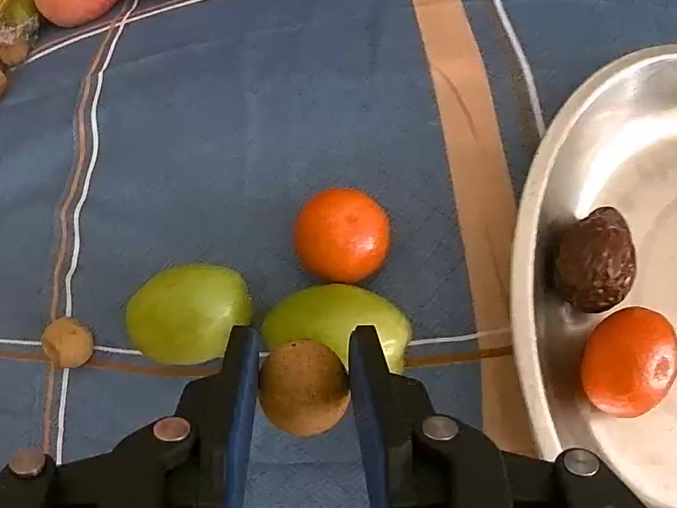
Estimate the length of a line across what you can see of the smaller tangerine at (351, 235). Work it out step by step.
Physical span ≈ 3.6 cm
Opposite edges: (293, 229), (389, 240)
Span in the image = sqrt((389 - 293)^2 + (240 - 229)^2) = 97 px
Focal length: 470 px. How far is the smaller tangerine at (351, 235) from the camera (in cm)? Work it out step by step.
Depth = focal length * physical span / span in the image = 470 * 3.6 / 97 = 17.4 cm
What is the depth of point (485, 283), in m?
0.171
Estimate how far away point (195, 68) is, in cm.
25.1
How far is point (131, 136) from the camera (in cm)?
24.5
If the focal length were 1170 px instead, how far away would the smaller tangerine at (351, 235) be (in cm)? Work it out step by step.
Depth = focal length * physical span / span in the image = 1170 * 3.6 / 97 = 43.4 cm
